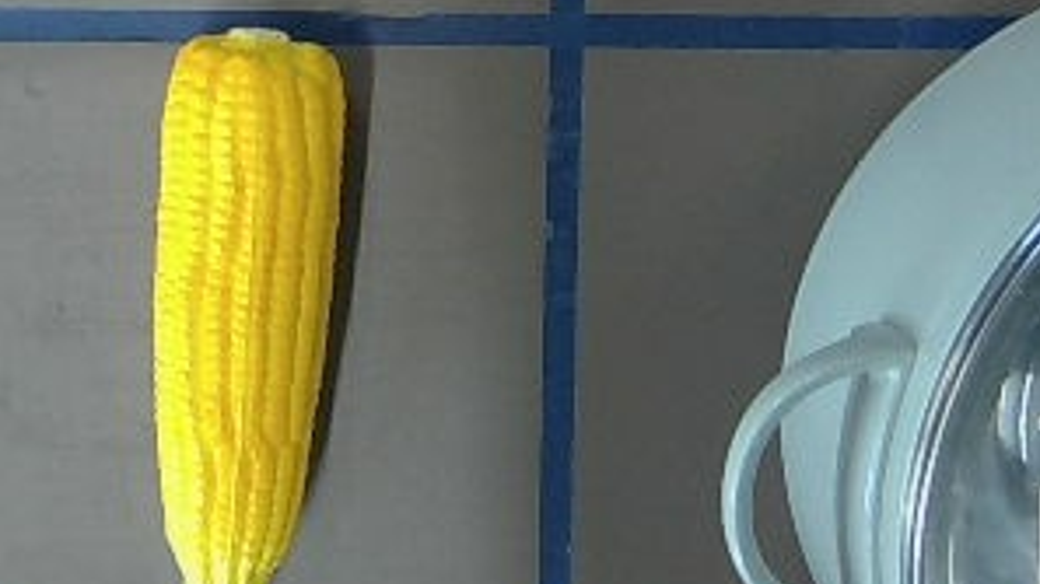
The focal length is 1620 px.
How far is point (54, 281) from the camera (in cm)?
49.0
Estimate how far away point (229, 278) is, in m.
0.442
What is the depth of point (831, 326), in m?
0.423
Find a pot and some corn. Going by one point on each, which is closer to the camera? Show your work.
Pot: at (915, 257), depth: about 39.0 cm
Corn: at (250, 319), depth: about 44.2 cm
Compare the depths: 39.0 < 44.2
Answer: pot
